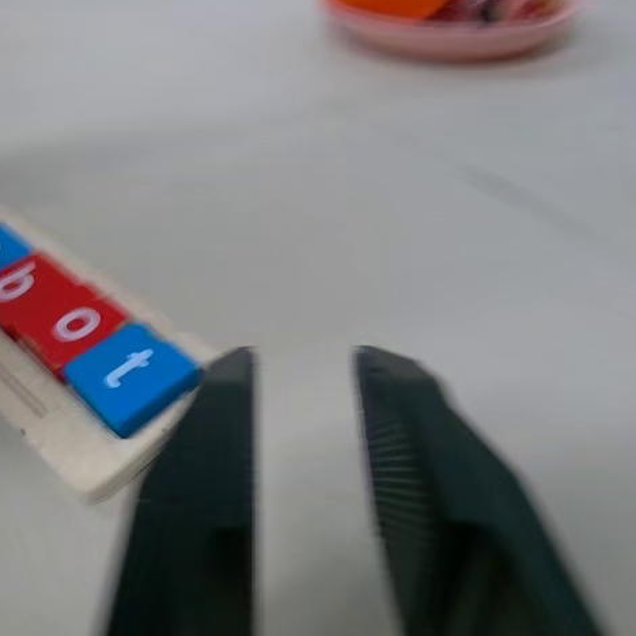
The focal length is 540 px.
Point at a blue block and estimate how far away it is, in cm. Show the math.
Pixel: (133, 374)
Opposite edges: (91, 406), (170, 345)
Span in the image = sqrt((170 - 91)^2 + (406 - 345)^2) = 100 px
True span: about 3.0 cm
Depth = focal length * true span / span in the image = 540 * 3.0 / 100 = 16.2 cm
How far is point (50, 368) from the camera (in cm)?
16.9
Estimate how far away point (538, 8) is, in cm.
36.4
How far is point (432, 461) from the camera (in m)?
0.066
